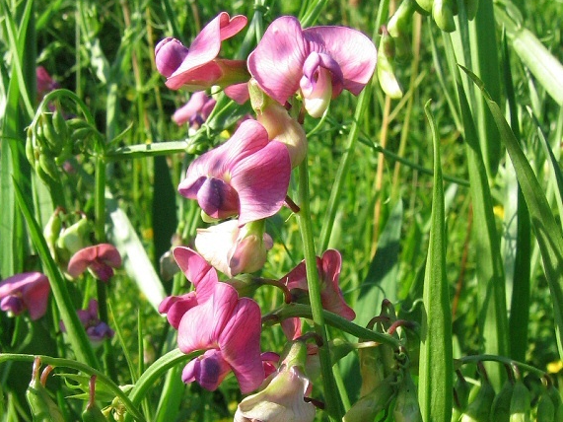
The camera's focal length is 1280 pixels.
Tell me the actual length of the pink flower at (312, 62). Report lengths in cm.
2.1 cm
